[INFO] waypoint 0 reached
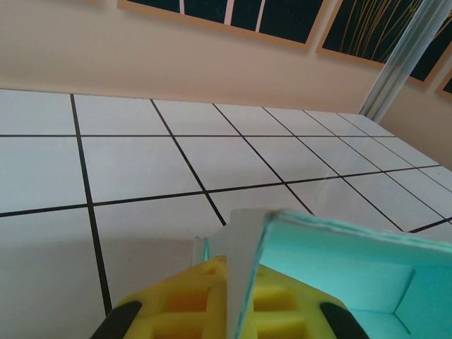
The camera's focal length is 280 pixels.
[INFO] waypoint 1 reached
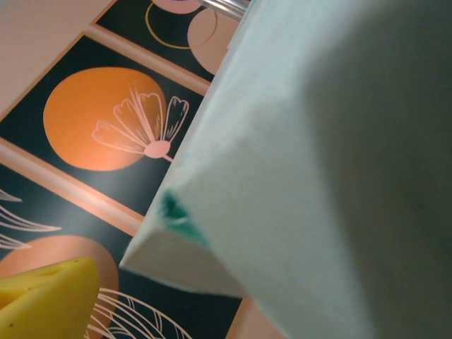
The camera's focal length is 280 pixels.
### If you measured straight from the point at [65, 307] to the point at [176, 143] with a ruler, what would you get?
That's roughly 21.7 inches.

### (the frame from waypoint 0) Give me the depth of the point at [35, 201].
It's roughly 8.0 inches from the lens.

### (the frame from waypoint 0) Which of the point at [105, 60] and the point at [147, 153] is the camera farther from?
The point at [105, 60] is more distant.

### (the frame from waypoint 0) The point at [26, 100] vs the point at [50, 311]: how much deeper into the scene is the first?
6.1 inches farther.

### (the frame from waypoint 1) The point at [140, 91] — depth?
The point at [140, 91] sits about 25.5 inches away.

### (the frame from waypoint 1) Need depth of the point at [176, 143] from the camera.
It's 24.2 inches away.

